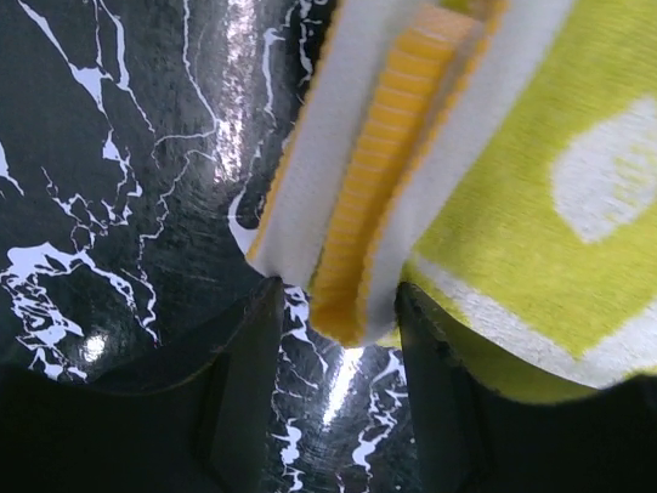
Q: does the spot at (564, 63) sit further than 53mm away from the lens
Write 1 for yes and 0 for no.
A: 1
Q: At what distance from the camera does the spot at (487, 67) appear, in millimeters?
A: around 106mm
Q: Quick check: how far is the spot at (570, 124) from the spot at (476, 39), in millimeters?
A: around 33mm
Q: Need the closer of the spot at (366, 211) and the spot at (476, 39) to the camera.
A: the spot at (476, 39)
Q: Pick the nearer of the spot at (95, 271) and the spot at (570, 124).
A: the spot at (570, 124)
Q: How far off is the spot at (309, 50) from whoever took this picture, in millimeters?
A: around 120mm
Q: Using depth, how far is the spot at (366, 211) from the spot at (309, 50), in millimeters?
A: around 44mm
